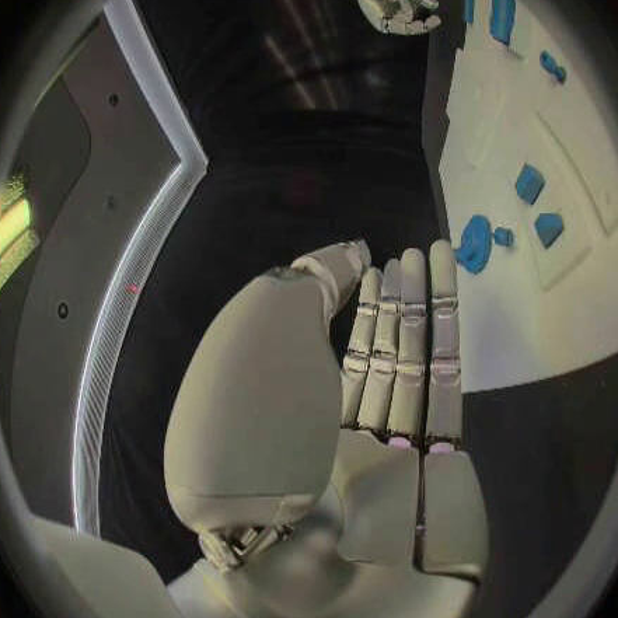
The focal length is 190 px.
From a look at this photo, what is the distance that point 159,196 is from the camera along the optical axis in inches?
43.87

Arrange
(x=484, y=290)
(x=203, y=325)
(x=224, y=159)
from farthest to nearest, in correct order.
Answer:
(x=224, y=159), (x=203, y=325), (x=484, y=290)

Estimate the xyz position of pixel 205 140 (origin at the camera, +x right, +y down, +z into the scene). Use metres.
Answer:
(-1.105, -1.421, 1.541)

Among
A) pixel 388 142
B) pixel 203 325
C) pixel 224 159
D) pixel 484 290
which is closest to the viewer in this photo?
pixel 484 290

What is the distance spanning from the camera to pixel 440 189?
31.4 centimetres

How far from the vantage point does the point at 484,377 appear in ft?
0.473

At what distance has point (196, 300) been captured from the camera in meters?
0.916

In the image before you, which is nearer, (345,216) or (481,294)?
(481,294)

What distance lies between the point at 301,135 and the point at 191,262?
1167mm

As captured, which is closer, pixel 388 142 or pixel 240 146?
pixel 388 142

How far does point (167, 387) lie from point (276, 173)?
49.54 inches

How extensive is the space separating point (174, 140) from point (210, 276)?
52.55 inches

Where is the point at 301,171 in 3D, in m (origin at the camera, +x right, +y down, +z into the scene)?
(-0.053, -0.736, 1.145)

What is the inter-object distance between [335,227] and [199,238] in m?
0.870

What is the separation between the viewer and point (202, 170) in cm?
151.7

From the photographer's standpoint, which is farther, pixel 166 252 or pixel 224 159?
pixel 224 159

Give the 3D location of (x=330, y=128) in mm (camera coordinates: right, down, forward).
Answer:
(156, -1172, 1266)

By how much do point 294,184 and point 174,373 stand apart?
1.110 metres

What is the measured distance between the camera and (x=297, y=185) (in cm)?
109.6

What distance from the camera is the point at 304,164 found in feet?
3.837

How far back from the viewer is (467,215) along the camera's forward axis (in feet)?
0.654

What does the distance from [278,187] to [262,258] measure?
47.4 cm

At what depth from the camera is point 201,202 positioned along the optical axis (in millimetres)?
1281
